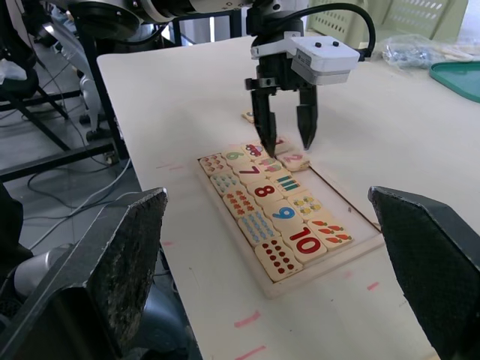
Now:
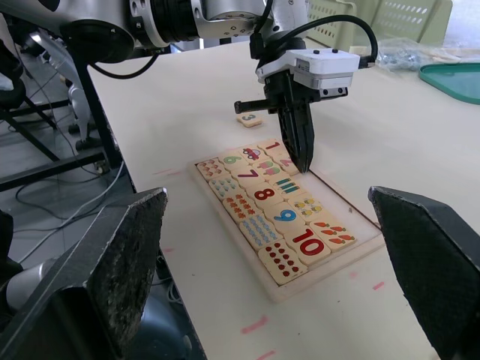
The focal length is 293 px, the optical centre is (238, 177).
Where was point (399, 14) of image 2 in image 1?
[412, 9]
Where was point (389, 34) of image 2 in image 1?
[402, 30]
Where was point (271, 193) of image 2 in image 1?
[271, 190]
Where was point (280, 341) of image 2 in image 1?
[271, 336]
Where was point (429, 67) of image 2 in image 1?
[440, 65]
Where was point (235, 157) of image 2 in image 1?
[238, 153]
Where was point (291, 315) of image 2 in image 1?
[284, 311]
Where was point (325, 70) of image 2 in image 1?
[326, 68]
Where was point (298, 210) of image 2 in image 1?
[297, 208]
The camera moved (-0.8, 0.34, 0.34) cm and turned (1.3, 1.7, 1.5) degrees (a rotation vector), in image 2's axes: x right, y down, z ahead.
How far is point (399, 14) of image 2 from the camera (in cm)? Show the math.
Match in image 1: (412, 9)
Lens distortion: small
With the camera's turn undone = (412, 9) rotated by (-1.3, -1.7, -1.5) degrees = (394, 16)
Disparity in x = 394 - 399 = -5 px, too small to triangulate
Estimated depth ≈ 75.1 cm
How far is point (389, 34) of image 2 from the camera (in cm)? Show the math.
Match in image 1: (402, 30)
Lens distortion: small
With the camera's turn undone = (402, 30) rotated by (-1.3, -1.7, -1.5) degrees = (385, 36)
Disparity in x = 385 - 389 = -4 px, too small to triangulate
Estimated depth ≈ 78.5 cm
